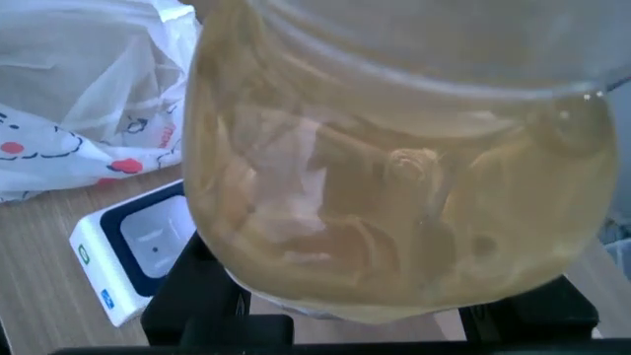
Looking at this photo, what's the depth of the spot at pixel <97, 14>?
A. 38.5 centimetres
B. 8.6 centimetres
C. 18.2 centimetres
A
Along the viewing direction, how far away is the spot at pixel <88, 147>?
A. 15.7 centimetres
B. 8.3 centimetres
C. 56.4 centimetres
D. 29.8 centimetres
D
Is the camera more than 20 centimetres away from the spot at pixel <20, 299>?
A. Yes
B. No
A
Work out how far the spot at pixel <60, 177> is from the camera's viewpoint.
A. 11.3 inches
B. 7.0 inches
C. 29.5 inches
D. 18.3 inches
A
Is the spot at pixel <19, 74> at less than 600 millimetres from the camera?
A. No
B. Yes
B
